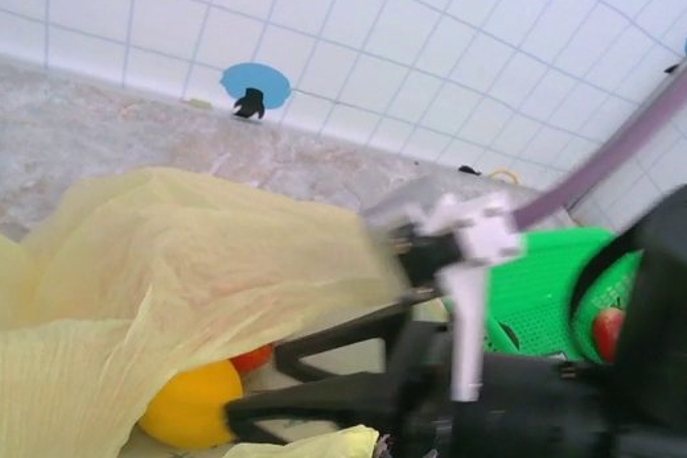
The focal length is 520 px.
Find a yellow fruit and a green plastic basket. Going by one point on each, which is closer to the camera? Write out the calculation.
Yellow fruit: at (185, 417), depth ≈ 34.0 cm
Green plastic basket: at (531, 287), depth ≈ 64.9 cm
Compare the depths: 34.0 < 64.9
Closer: yellow fruit
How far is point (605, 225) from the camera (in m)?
0.941
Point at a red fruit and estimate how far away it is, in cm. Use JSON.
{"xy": [604, 335], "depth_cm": 65.2}
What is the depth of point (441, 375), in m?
0.198
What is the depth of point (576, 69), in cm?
77.2
